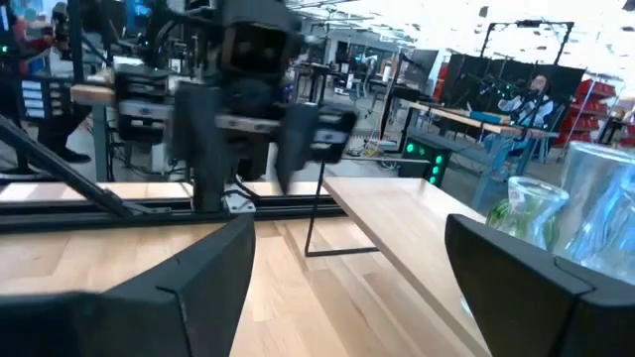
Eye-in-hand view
The fingertips would draw level with the vase @ x=611, y=262 after a forward move of 0.06 m.
Aiming the tool tip at the vase @ x=611, y=262 without moving forward requires 0.16 m right and 0.06 m down.
